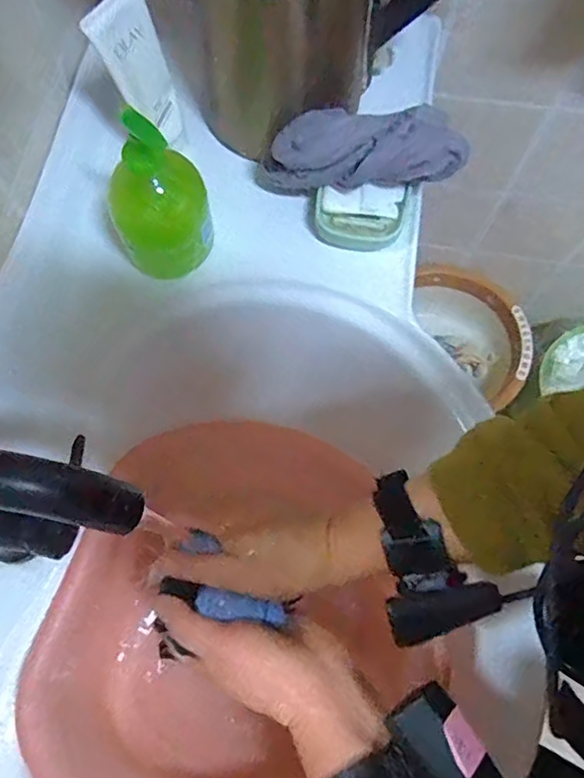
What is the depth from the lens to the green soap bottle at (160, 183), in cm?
47.4
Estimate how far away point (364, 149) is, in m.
0.47
